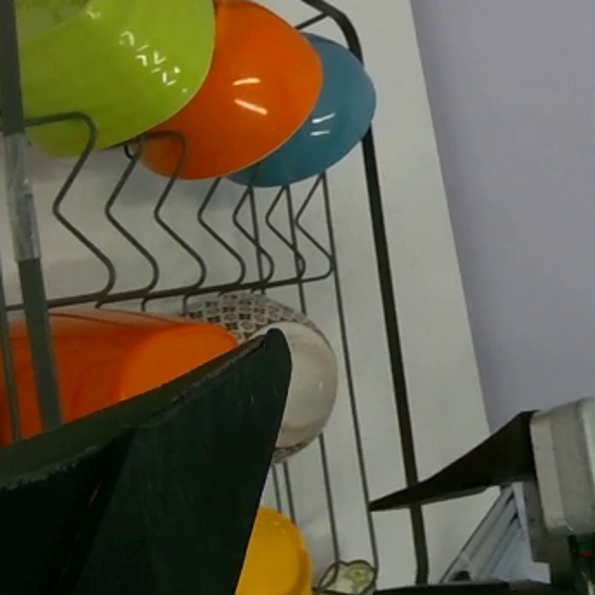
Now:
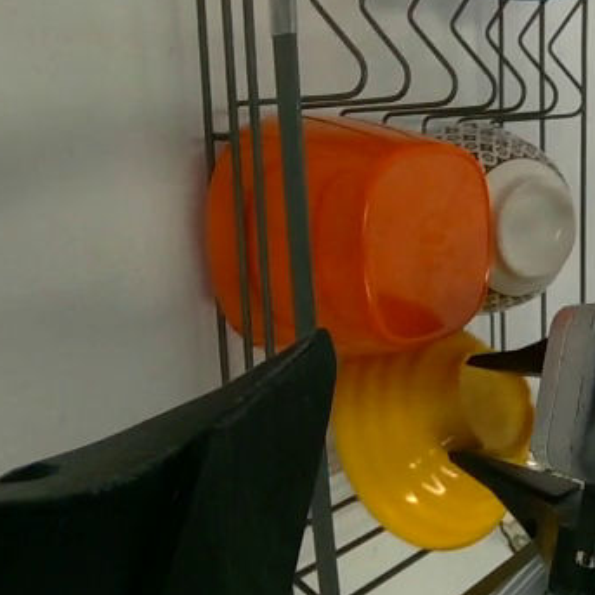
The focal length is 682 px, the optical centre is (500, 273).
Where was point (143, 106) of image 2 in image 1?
out of view
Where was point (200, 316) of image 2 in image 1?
out of view
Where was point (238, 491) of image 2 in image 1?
on the gripper
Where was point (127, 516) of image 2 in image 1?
on the gripper
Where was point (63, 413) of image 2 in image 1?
out of view
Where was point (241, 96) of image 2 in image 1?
out of view
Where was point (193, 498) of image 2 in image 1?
on the gripper
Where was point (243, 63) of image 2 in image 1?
out of view
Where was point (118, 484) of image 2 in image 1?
on the gripper
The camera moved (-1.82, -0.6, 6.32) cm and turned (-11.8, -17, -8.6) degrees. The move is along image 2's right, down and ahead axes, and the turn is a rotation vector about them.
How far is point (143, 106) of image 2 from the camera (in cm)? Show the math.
In image 1: out of view, so can't triangulate
Depth by eye ≈ 27.7 cm
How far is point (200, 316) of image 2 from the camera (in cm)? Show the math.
In image 1: out of view, so can't triangulate
Depth by eye ≈ 30.7 cm
